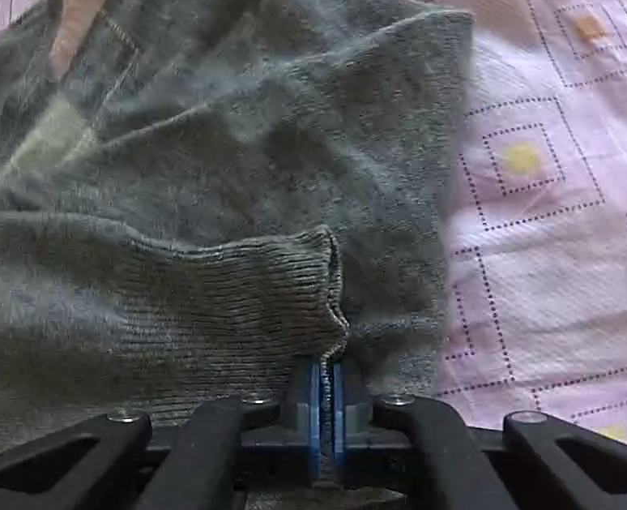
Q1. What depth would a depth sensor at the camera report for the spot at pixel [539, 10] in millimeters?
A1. Around 186 mm.

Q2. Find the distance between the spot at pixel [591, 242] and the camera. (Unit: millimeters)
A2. 161 mm.

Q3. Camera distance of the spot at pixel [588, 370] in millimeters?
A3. 152 mm, roughly.

